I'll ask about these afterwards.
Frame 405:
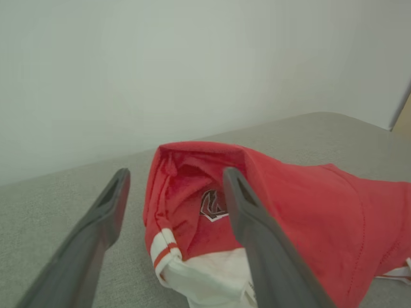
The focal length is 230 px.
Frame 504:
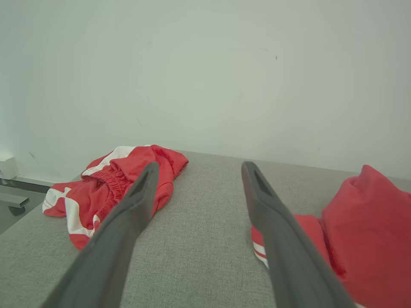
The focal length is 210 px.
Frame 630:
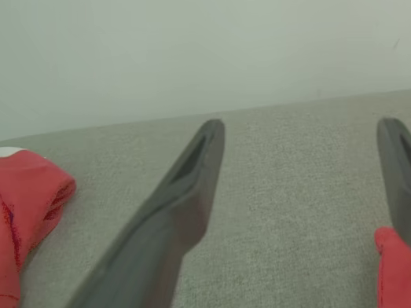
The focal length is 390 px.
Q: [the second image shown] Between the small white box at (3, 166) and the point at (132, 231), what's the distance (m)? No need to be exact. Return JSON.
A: {"result_m": 1.02}
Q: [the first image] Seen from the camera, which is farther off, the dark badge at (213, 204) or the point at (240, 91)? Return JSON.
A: {"result": "point at (240, 91)"}
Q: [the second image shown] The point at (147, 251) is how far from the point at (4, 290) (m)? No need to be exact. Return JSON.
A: {"result_m": 0.15}
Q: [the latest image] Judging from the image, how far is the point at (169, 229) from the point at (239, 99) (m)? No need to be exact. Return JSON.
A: {"result_m": 0.48}
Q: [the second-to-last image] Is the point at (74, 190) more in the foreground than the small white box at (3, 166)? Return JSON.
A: {"result": true}
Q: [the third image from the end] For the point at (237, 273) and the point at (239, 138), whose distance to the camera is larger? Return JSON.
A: {"result": "point at (239, 138)"}
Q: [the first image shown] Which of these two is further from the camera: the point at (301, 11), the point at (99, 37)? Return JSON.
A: {"result": "point at (301, 11)"}
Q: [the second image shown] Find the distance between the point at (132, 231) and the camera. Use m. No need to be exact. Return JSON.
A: {"result_m": 0.08}
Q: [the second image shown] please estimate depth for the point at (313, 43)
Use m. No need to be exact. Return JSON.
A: {"result_m": 0.55}
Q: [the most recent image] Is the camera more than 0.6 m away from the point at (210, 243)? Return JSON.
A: {"result": false}
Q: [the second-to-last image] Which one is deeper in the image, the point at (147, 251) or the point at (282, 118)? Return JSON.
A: {"result": "point at (282, 118)"}
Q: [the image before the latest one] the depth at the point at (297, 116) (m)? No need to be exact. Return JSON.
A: {"result_m": 0.62}
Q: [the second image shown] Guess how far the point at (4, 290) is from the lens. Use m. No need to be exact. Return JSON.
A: {"result_m": 0.19}
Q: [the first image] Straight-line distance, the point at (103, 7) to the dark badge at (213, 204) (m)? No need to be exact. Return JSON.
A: {"result_m": 0.40}
